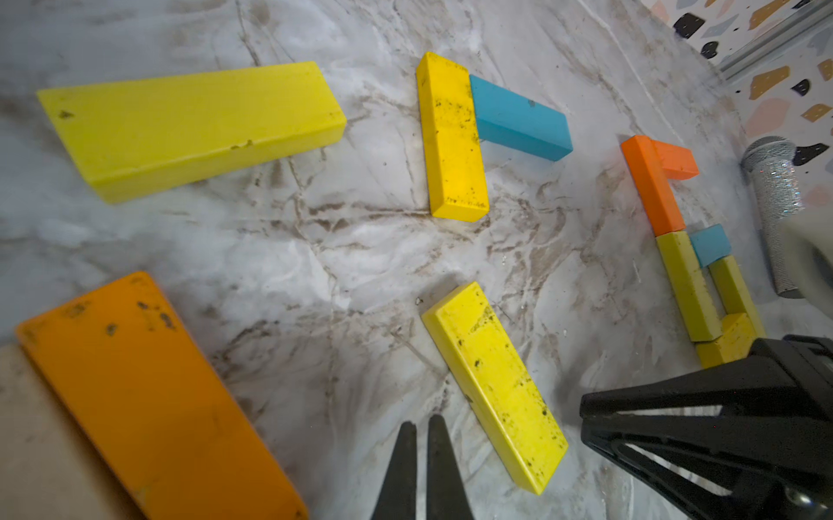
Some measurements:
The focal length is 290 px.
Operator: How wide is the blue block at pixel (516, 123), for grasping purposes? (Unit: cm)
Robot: 3.4 cm
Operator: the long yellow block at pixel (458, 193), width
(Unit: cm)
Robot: 3.2 cm
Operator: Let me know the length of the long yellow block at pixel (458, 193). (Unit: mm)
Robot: 92 mm
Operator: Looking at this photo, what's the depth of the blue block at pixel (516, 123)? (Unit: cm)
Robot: 18.7 cm
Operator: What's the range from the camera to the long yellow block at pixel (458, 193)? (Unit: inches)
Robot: 5.8 in
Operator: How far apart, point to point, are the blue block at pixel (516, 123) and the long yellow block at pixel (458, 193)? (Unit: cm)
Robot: 7.8 cm
